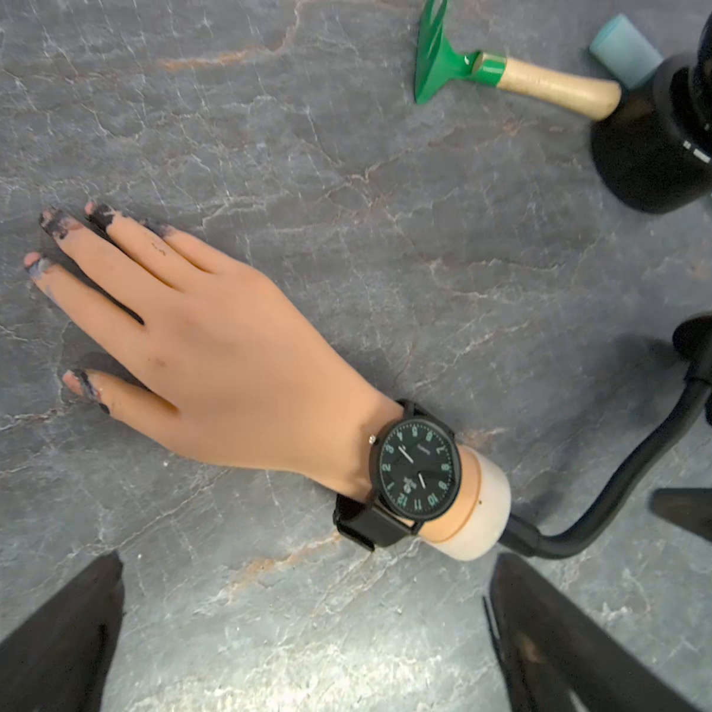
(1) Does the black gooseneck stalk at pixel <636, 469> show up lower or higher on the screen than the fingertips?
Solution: higher
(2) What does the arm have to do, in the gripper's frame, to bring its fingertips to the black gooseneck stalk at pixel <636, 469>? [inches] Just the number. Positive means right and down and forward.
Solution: [7.3, 2.6, 4.2]
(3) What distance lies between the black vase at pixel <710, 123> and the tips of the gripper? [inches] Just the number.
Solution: 13.7
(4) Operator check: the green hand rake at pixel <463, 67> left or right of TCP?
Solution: right
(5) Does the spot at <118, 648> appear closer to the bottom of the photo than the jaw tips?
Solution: yep
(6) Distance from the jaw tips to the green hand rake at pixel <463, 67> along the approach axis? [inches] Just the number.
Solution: 10.6
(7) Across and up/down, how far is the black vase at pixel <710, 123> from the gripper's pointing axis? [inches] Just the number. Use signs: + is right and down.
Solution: [10.1, -3.7]
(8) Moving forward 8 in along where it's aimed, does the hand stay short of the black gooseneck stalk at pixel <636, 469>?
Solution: nope
